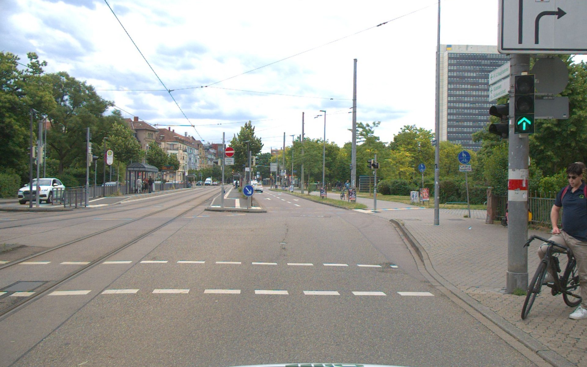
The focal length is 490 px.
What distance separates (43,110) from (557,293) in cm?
4697

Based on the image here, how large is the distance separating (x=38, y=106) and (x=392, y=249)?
132 feet

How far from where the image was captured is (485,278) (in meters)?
8.41

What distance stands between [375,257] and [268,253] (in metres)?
2.40

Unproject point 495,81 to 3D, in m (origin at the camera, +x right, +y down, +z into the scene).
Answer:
(2.85, -1.36, 7.14)

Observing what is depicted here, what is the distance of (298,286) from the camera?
7543 mm

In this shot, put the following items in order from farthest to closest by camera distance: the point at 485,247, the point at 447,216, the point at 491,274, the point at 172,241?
1. the point at 447,216
2. the point at 172,241
3. the point at 485,247
4. the point at 491,274

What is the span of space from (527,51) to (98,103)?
61.6m

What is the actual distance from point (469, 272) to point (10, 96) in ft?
143

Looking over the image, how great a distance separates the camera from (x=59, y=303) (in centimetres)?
620

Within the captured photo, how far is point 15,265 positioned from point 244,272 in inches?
172

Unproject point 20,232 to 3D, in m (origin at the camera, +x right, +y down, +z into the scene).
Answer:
(-8.13, 1.45, 14.46)

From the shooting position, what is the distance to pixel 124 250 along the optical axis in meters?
11.0

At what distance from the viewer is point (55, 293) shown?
22.2ft

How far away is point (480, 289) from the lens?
7.61 meters

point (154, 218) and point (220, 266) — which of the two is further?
point (154, 218)

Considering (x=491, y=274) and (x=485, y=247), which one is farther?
(x=485, y=247)

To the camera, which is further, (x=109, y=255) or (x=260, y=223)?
(x=260, y=223)

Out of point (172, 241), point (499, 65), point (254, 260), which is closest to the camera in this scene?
point (499, 65)

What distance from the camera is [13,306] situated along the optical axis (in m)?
6.09

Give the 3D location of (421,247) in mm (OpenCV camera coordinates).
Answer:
(3036, 1575, 12213)

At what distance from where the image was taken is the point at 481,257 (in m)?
10.5

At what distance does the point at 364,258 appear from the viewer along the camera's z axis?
10.8 m
